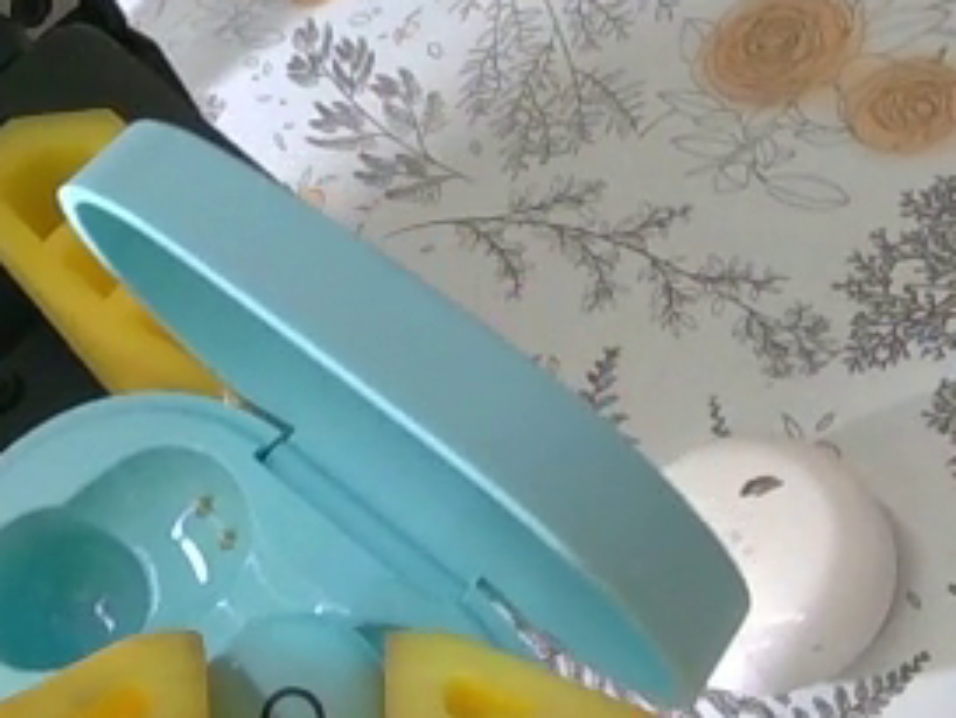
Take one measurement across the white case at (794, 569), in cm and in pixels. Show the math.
Real size ≈ 4.3 cm
Opposite edges: (767, 442), (818, 682)
Apparent size = √((818 - 767)² + (682 - 442)²) = 245 px
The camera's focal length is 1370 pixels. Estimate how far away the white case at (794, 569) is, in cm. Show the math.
Distance from the camera = focal length · real size / apparent size = 1370 · 4.3 / 245 = 24.0 cm
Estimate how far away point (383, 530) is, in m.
0.113
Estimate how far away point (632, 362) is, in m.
0.313
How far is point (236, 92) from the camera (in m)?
0.464
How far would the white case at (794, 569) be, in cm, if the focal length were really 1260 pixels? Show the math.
Distance from the camera = focal length · real size / apparent size = 1260 · 4.3 / 245 = 22.1 cm
